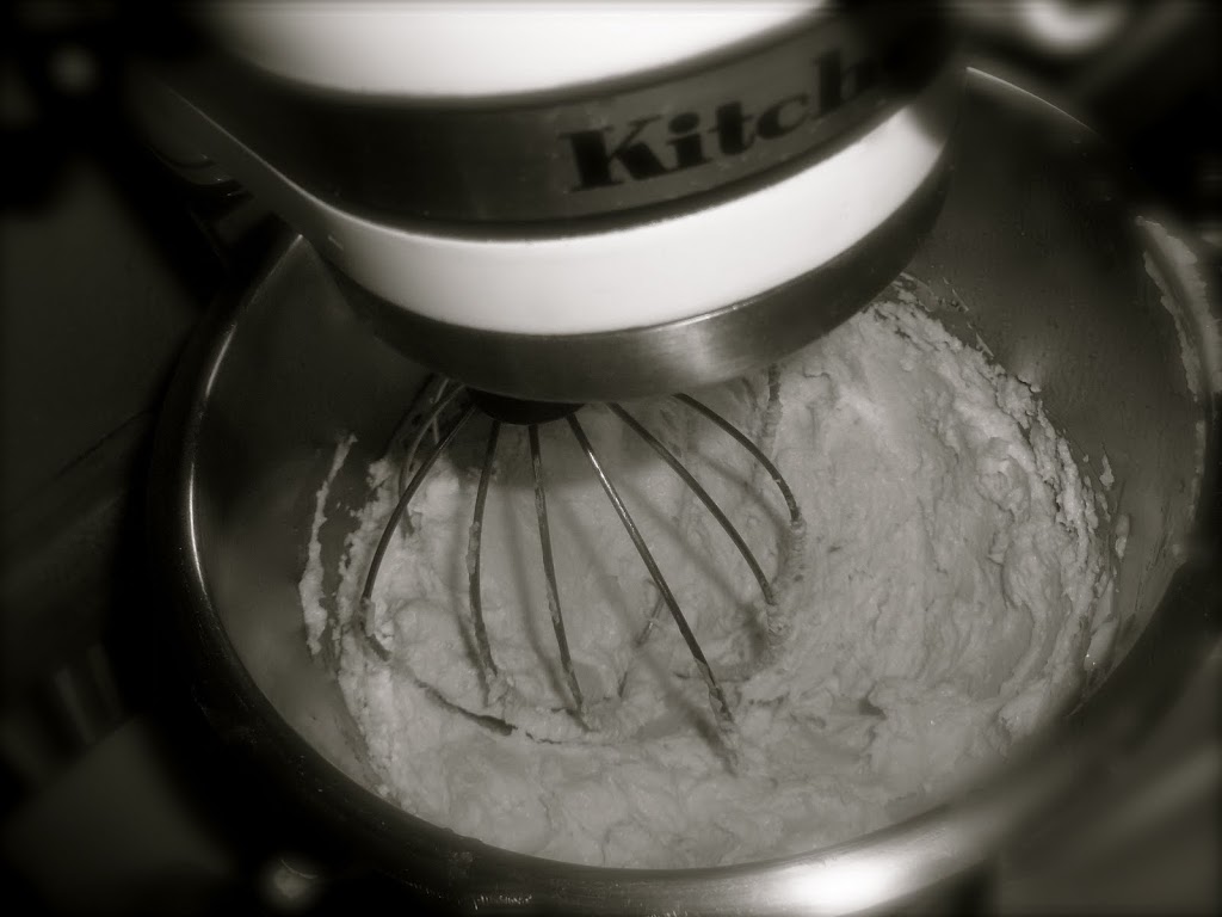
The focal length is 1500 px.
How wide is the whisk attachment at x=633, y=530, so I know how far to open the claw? 104 mm.
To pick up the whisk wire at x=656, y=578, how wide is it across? 2 mm.
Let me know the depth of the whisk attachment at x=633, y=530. 348 mm.
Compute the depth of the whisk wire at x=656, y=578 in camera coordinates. 354 mm.
